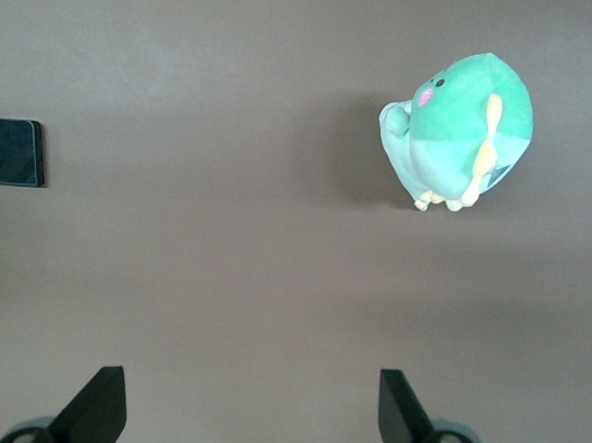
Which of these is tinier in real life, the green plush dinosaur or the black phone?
the black phone
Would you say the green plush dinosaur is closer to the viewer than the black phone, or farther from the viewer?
closer
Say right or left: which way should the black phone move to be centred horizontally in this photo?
right
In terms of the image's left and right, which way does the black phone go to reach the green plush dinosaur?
right
